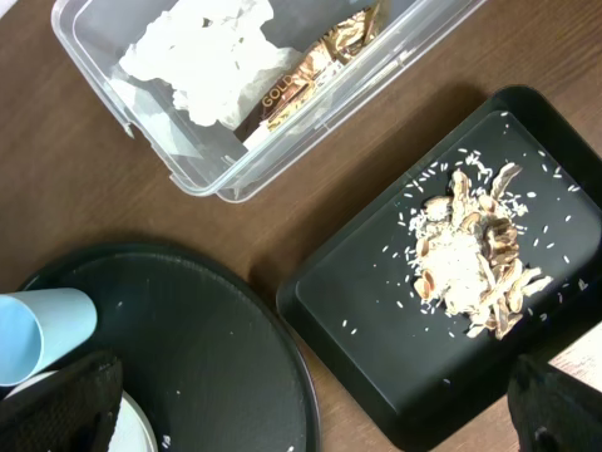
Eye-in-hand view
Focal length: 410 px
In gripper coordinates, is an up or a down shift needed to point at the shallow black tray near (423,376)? Down
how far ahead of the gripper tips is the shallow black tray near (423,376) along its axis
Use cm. 20.7 centimetres
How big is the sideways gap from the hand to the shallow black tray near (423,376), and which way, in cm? Right: 9.9 centimetres
